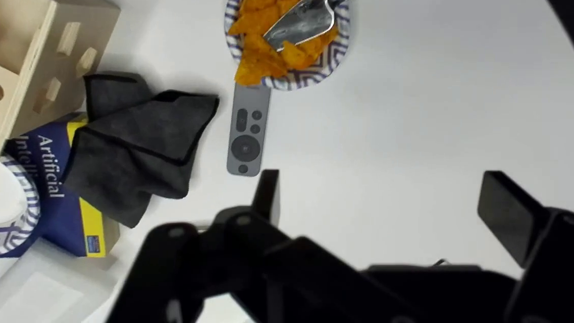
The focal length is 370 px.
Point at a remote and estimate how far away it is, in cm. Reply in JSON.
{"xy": [246, 132], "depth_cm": 51.5}
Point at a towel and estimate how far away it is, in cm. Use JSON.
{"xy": [137, 145], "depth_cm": 45.6}
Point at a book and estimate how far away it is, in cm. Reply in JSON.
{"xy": [50, 185], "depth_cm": 47.2}
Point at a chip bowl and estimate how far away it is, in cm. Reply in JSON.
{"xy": [259, 22], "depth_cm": 43.9}
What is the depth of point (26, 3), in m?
0.433
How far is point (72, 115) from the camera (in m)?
0.471
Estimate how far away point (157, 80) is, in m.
0.486
